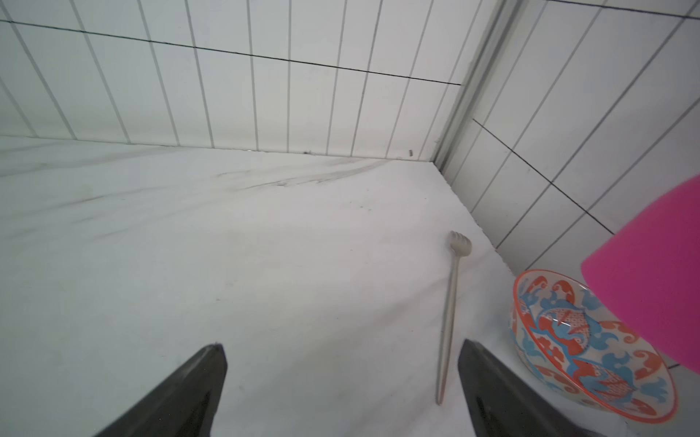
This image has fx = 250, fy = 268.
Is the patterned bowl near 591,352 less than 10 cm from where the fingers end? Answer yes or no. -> no
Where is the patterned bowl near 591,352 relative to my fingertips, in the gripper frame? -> right by 22.4 cm; down by 11.3 cm; forward by 8.8 cm
